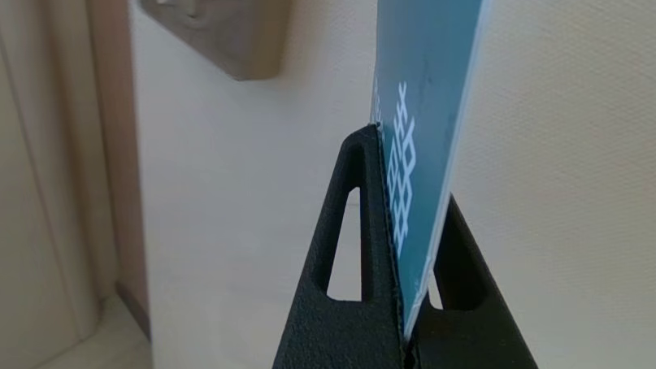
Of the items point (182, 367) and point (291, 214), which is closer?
point (291, 214)

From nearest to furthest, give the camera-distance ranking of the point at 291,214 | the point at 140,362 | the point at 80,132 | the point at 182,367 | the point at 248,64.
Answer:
the point at 248,64
the point at 291,214
the point at 182,367
the point at 80,132
the point at 140,362

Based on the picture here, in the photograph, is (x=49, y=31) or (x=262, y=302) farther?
(x=49, y=31)

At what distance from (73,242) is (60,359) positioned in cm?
26.2

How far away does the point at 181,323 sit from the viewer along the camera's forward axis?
1.365 ft

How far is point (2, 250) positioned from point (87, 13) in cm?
32.9

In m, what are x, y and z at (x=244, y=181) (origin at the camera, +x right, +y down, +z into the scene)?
(-0.045, -0.002, 0.280)

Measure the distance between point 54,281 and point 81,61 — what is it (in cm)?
35.5

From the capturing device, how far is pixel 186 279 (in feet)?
1.21

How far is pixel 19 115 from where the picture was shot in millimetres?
577

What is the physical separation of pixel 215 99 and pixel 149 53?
0.05 metres

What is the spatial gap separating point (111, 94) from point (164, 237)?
34.1cm

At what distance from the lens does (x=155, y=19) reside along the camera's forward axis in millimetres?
243

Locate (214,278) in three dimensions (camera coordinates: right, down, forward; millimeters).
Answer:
(-74, 60, 342)

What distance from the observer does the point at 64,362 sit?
34.72 inches

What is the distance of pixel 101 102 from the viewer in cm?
65.0

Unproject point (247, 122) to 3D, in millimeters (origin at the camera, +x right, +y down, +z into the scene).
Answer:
(-40, -31, 261)

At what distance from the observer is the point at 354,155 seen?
115 mm

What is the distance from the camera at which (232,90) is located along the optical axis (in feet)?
0.82

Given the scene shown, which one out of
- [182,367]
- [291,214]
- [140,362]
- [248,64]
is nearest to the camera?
[248,64]

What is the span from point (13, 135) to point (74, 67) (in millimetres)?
102

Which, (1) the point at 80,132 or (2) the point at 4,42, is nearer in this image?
(2) the point at 4,42

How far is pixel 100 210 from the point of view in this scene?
0.76m
